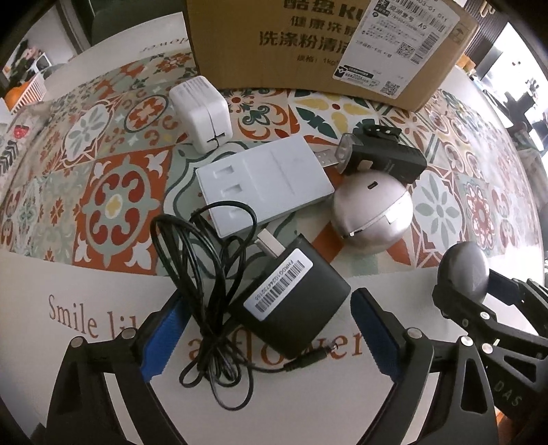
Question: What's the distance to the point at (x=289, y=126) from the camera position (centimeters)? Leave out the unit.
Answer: 15.4

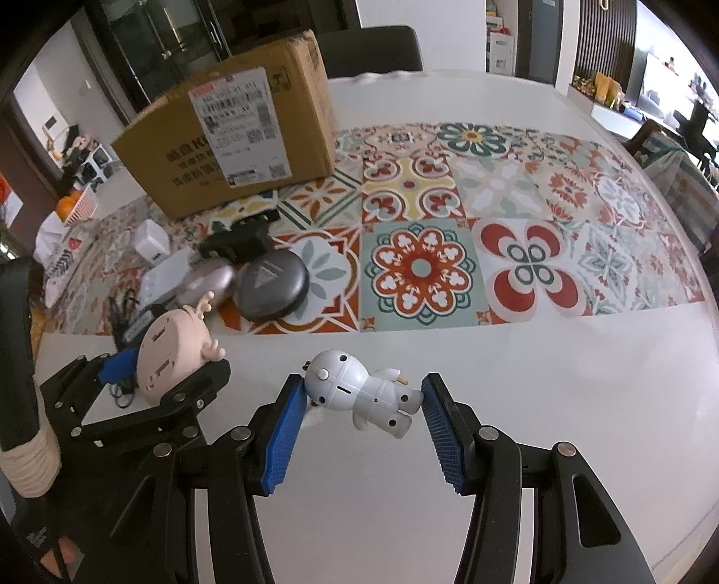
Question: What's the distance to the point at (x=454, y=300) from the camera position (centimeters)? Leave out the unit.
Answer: 18.9

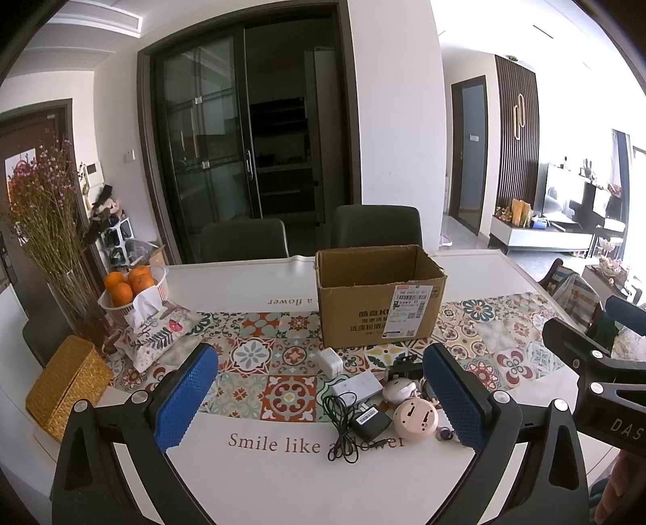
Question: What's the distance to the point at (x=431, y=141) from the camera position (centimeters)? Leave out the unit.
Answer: 134.8

